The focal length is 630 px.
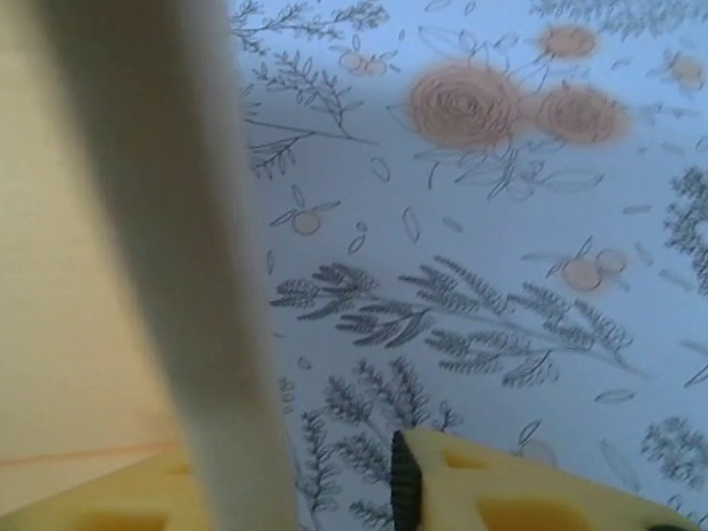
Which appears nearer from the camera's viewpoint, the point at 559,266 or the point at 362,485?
the point at 362,485

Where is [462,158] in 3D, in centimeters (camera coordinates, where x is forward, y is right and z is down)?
(22.4, 3.8, -3.8)

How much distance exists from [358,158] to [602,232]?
86mm

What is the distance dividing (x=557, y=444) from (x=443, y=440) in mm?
103

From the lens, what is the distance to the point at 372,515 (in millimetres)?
168

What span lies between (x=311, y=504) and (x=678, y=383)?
10.9cm

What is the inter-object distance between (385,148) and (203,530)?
0.581ft

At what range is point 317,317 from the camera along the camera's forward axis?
0.19 m

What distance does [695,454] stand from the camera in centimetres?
17.7

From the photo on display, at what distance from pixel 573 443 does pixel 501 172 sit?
0.301ft

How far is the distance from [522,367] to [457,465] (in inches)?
4.40

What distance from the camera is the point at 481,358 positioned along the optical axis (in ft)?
0.62

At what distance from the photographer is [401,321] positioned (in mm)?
194

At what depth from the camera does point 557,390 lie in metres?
0.18

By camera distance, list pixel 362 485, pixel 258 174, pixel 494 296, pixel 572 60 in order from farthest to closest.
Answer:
pixel 572 60 → pixel 258 174 → pixel 494 296 → pixel 362 485

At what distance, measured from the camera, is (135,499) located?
70 millimetres

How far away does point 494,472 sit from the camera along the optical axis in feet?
0.26

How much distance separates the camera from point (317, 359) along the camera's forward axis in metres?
0.19

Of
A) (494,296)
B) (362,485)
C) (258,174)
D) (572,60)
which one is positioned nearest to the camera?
(362,485)

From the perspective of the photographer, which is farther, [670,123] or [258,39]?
[258,39]

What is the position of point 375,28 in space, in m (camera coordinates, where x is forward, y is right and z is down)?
(0.256, 0.009, -0.099)

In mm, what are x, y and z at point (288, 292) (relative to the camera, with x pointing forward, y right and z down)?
(198, -21, 8)

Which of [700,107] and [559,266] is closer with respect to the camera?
[559,266]
